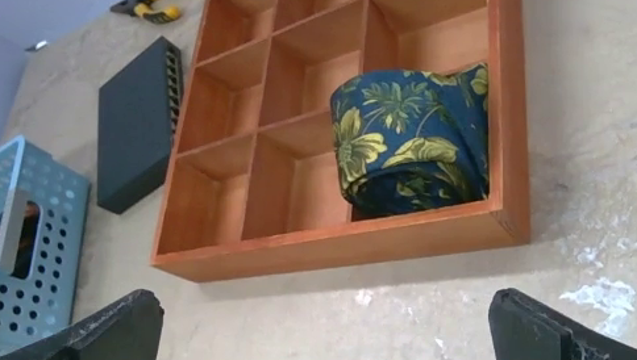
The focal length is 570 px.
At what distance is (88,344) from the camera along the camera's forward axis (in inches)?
4.08

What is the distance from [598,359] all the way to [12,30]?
3.111ft

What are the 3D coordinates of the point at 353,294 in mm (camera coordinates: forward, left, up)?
(356, -22, -73)

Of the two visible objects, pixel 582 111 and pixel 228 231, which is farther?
pixel 228 231

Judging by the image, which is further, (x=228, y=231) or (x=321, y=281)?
(x=228, y=231)

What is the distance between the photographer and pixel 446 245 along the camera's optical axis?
316 millimetres

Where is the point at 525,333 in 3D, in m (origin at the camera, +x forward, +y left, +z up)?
(0.121, -0.046, -0.034)

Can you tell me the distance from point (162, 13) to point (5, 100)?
372mm

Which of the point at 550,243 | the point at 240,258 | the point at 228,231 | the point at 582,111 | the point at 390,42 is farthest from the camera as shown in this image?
the point at 228,231

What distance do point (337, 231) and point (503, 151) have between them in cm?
9.9

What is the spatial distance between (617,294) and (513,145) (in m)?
0.091

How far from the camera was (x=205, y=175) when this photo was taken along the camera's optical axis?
465 millimetres

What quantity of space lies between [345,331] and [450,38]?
0.679 feet

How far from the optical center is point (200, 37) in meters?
0.500

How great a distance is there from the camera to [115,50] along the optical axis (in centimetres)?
70.5

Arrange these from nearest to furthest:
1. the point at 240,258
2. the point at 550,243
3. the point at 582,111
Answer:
the point at 550,243 → the point at 582,111 → the point at 240,258

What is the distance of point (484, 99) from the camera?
0.997ft

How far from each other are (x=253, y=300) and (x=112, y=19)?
0.496 metres

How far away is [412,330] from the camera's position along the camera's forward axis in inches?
12.66

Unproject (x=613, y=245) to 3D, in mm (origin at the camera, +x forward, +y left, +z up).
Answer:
(277, -147, -32)

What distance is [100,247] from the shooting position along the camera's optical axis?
54.8 centimetres

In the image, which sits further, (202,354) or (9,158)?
(9,158)

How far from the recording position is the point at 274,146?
1.356ft
